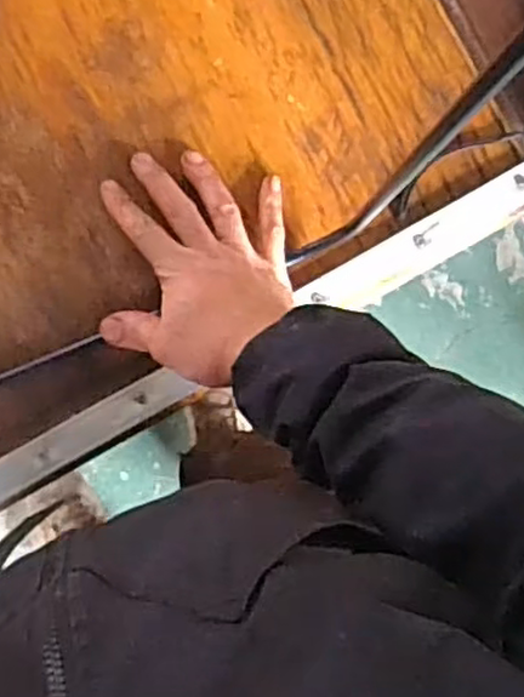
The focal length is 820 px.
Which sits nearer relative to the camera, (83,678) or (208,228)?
(83,678)

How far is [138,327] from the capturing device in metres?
0.595

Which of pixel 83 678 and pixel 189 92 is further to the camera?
pixel 189 92

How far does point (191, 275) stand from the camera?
0.563 meters

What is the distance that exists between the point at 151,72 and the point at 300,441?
317 mm

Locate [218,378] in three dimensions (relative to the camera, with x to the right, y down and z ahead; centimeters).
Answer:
(-2.9, 1.9, 54.1)

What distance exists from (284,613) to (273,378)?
21.6 cm

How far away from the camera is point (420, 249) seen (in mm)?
636

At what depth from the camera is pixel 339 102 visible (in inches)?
24.98

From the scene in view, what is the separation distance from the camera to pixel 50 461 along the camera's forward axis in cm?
61.1

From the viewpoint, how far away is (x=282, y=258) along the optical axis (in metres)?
0.611

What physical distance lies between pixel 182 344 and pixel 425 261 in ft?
0.699

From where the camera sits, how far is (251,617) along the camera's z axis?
11.59 inches

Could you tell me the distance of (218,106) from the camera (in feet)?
2.048

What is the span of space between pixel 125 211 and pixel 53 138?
0.085 m

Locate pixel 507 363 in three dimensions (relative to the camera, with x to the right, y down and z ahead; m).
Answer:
(0.419, 0.021, 1.433)

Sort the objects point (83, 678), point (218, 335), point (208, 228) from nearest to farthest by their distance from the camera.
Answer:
point (83, 678), point (218, 335), point (208, 228)

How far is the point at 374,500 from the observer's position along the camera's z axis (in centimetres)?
44.4

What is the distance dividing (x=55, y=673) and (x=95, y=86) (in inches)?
17.50

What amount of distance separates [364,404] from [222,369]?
0.391ft

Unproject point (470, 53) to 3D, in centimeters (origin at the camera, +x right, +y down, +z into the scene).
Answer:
(16.7, -23.8, 64.9)

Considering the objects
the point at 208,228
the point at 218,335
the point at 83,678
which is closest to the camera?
the point at 83,678
